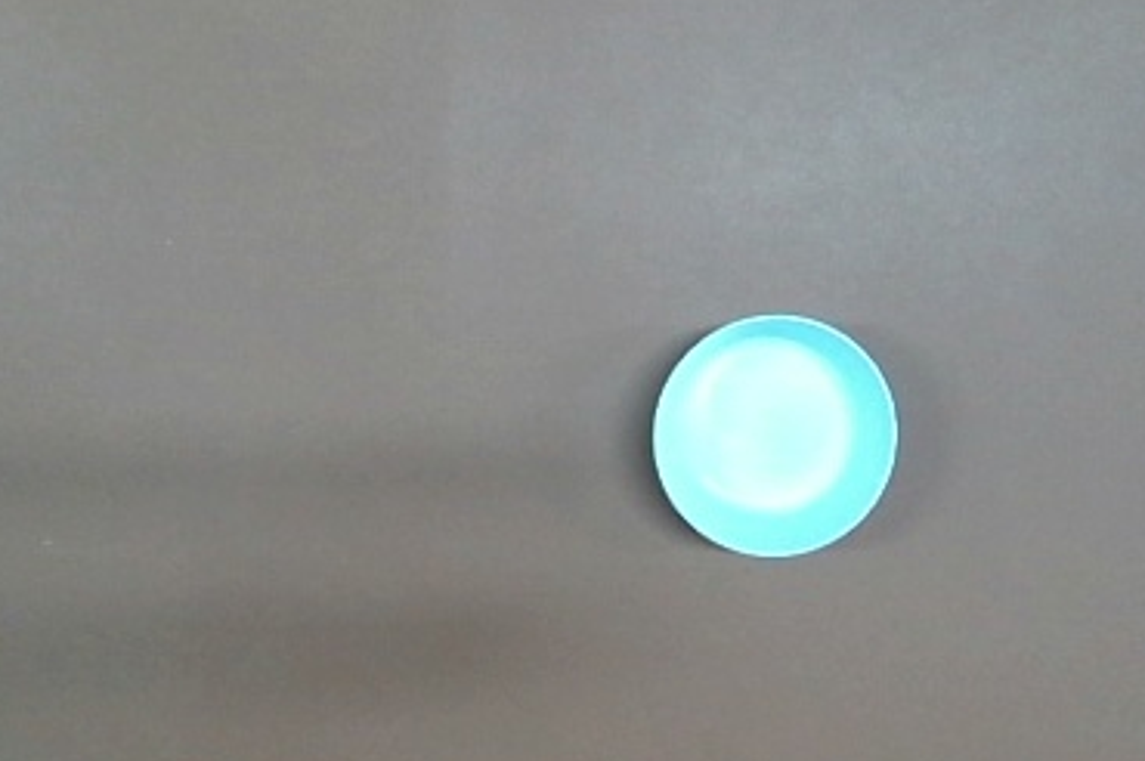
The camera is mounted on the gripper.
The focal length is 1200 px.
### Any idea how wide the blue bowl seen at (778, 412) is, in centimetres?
11.8 cm

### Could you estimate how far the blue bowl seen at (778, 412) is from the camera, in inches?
23.7 in

